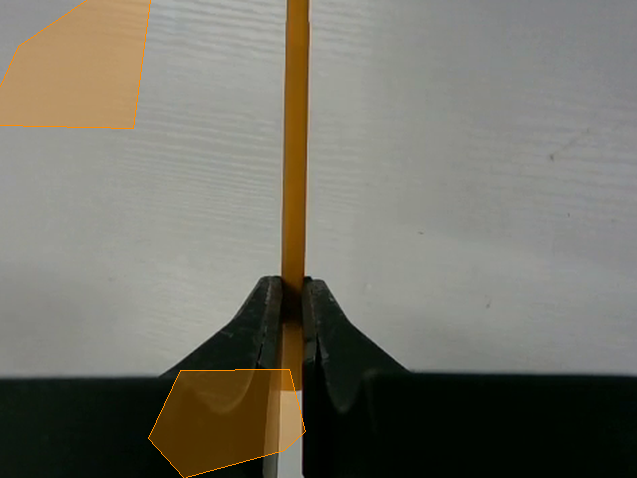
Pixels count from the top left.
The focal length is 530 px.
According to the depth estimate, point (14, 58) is 25 cm from the camera.
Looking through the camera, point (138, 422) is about 4 cm away.
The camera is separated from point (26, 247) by 27 cm.
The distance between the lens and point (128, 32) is 24 cm.
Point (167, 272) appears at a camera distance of 26 cm.
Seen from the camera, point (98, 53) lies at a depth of 25 cm.
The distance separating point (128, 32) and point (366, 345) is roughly 21 cm.
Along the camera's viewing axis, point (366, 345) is 10 cm out.
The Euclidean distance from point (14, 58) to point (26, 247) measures 10 cm.
